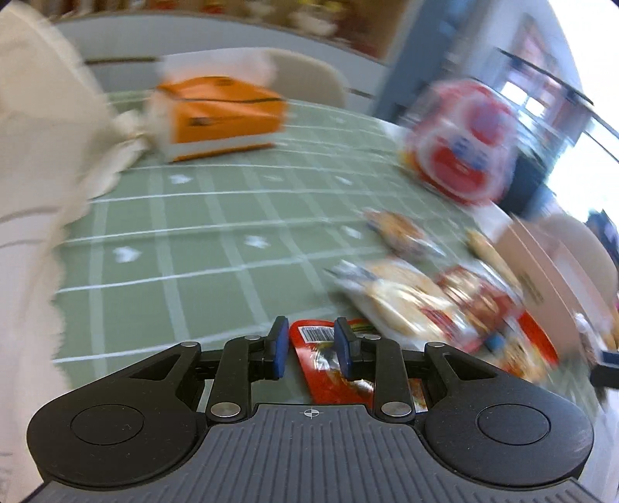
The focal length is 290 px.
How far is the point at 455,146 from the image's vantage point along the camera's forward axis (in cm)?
39.7

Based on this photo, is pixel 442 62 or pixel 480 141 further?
pixel 442 62

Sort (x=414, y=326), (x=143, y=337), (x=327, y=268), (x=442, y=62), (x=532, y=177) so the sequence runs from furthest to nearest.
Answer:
(x=442, y=62), (x=532, y=177), (x=327, y=268), (x=414, y=326), (x=143, y=337)

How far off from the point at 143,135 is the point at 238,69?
13.0 cm

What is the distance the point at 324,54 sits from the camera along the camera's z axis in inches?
41.63

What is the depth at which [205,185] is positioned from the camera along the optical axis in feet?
0.833

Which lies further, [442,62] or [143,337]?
[442,62]

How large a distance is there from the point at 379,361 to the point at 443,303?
0.451 ft

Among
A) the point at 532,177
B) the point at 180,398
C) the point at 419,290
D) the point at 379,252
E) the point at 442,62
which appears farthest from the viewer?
the point at 442,62

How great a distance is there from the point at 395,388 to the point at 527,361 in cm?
22.4

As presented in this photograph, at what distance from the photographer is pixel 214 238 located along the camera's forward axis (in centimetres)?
21.0

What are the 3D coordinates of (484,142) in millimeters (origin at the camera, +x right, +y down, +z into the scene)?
(286, -187, 387)

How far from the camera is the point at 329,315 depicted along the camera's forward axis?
192 mm

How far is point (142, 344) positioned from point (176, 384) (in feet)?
0.282

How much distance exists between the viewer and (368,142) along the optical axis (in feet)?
1.647

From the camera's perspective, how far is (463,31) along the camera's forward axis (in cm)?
160.1

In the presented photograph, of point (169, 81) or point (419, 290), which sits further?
point (169, 81)

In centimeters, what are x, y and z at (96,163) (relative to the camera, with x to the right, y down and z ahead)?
(-21.1, -9.2, 21.7)

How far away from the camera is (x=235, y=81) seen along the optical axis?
0.284 m

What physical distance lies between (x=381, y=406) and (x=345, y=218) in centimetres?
24.0

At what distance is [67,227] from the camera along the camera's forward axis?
162 millimetres

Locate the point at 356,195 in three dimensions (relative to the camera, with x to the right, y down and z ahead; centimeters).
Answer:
(5.5, -7.1, 33.6)

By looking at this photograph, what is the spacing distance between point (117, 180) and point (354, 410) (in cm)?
26.7
